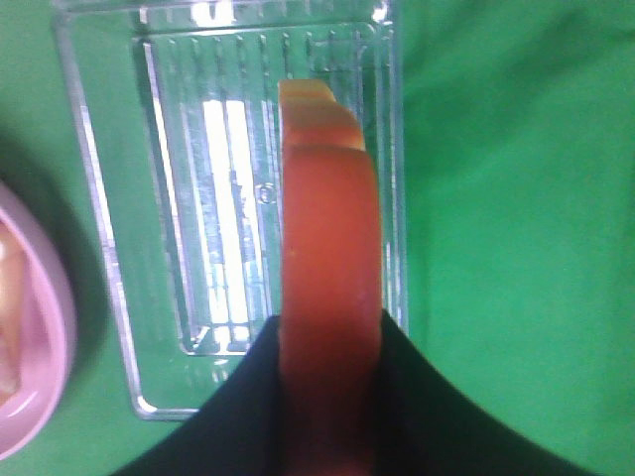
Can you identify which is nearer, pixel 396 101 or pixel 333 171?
pixel 333 171

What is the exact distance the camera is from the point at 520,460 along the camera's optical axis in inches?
2.41

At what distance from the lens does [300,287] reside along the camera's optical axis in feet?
0.27

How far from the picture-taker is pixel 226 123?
0.25 meters

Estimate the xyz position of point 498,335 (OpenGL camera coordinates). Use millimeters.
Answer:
(96, -62, -266)

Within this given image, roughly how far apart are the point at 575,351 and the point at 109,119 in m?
0.27

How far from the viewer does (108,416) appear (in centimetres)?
30.5

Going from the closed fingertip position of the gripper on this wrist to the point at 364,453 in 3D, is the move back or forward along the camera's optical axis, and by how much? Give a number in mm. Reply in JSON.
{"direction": "back", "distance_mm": 38}

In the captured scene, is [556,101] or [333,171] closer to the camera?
[333,171]

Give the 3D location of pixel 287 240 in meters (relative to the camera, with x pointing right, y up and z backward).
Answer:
(-0.005, -0.003, -0.083)

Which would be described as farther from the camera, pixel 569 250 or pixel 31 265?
pixel 31 265

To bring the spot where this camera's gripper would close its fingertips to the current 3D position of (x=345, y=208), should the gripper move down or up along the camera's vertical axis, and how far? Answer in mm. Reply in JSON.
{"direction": "up", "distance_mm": 33}

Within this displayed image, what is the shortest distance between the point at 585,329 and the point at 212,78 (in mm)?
230

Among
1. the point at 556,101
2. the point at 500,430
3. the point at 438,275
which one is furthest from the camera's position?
the point at 438,275

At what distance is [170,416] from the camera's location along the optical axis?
25.3cm

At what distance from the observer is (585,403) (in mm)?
270

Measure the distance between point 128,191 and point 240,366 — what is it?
0.648 feet

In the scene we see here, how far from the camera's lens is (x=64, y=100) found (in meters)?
0.26

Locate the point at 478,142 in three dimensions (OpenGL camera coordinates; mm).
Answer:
(78, 38, -241)

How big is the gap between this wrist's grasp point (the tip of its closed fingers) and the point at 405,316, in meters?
0.15

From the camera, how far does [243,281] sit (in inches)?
10.70

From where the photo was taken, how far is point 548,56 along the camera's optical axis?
0.750ft

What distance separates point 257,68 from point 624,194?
188mm

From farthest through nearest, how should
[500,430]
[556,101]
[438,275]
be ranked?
[438,275] → [556,101] → [500,430]

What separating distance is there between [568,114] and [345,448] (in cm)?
20.8

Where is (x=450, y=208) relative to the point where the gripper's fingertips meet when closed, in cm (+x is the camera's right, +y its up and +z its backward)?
(6.7, 3.7, -13.1)

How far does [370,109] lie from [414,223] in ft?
0.20
